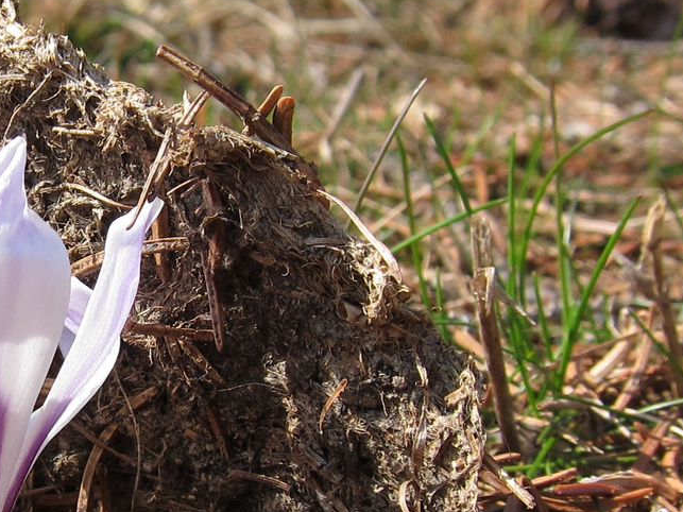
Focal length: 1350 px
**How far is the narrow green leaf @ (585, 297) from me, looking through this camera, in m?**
About 0.192 m from the camera.

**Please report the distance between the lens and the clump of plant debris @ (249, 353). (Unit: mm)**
162 mm.

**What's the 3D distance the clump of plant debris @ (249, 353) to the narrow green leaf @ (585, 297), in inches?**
Roughly 2.3 in.

